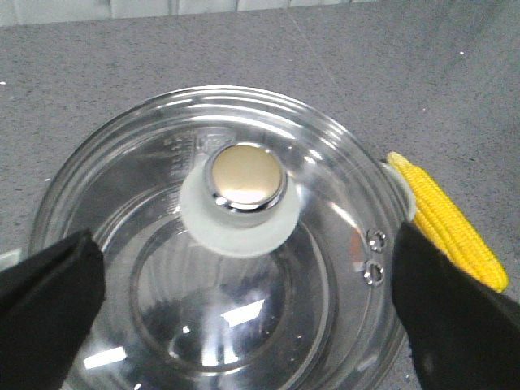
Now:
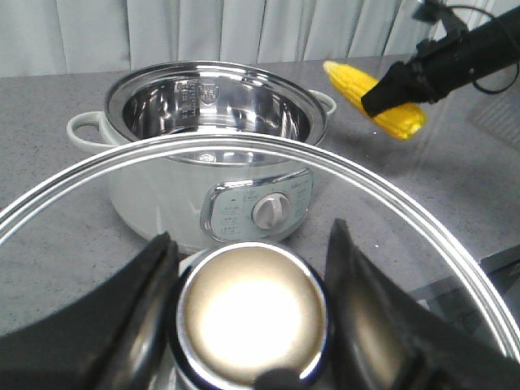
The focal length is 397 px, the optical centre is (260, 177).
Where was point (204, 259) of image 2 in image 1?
moved
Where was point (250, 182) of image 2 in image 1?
out of view
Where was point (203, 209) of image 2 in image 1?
out of view
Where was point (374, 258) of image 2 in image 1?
out of view
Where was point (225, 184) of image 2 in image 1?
out of view
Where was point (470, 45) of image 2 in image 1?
out of view
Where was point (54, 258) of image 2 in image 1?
out of view
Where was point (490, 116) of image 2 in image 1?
out of view
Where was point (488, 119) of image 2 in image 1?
out of view
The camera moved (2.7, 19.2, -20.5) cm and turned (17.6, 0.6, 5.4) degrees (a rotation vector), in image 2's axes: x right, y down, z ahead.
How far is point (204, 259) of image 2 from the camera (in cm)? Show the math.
Same point in image 1: it moved, so can't triangulate
Depth ≈ 10.4 cm
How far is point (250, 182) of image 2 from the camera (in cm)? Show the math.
Same point in image 1: out of view, so can't triangulate
Depth ≈ 35.6 cm
